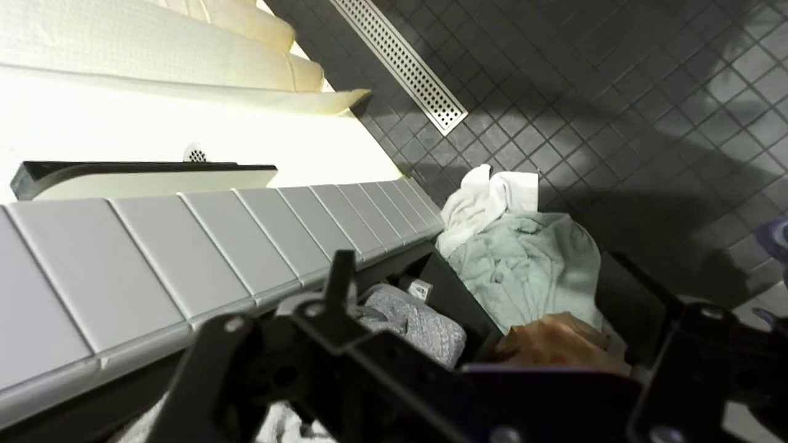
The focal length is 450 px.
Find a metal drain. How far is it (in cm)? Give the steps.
Location: (400, 61)
Edges: (386, 68), (412, 47)
Size in the image = √((412 − 386)² + (68 − 47)²) = 33 px
True size ≈ 7.5 cm
Distance = focal length × true size / size in the image = 450 × 7.5 / 33 = 102.3 cm
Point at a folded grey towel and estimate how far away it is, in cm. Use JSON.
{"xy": [425, 323], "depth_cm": 61.7}
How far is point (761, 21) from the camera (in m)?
0.807
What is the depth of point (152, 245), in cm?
38.1
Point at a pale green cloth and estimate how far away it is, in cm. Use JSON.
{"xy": [523, 265], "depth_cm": 92.2}
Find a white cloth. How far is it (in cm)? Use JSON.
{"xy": [486, 200], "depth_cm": 98.5}
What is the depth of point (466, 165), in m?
1.033
